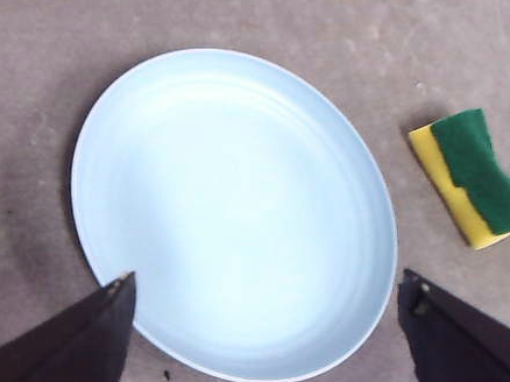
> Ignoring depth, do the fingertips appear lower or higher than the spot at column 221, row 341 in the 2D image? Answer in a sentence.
The fingertips are higher in the 2D image.
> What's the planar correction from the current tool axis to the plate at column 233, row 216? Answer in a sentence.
The gripper should go 2.1 cm left and 5.9 cm down.
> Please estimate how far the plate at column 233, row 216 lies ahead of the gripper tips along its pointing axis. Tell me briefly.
Roughly 17.8 cm ahead of the tips.
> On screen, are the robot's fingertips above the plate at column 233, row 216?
No.
